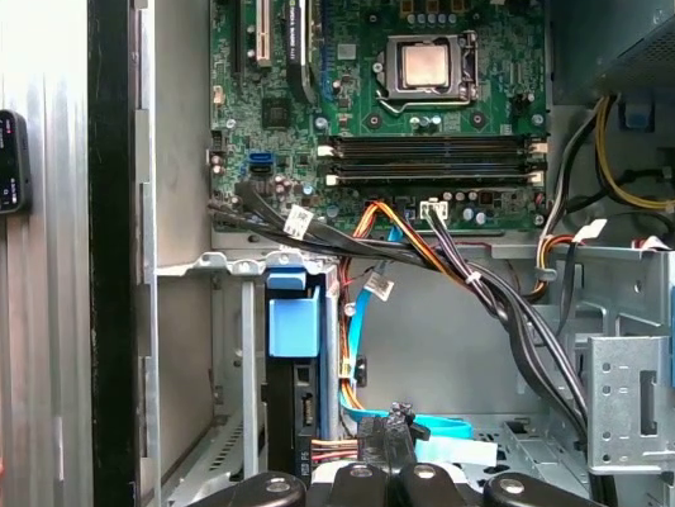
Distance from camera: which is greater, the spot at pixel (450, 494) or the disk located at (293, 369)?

the disk located at (293, 369)

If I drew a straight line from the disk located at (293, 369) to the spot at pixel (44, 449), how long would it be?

about 29.0 cm

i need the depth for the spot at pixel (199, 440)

about 33.5 cm

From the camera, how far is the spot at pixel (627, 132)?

about 36.2 cm

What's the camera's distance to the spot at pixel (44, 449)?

about 40.4 cm

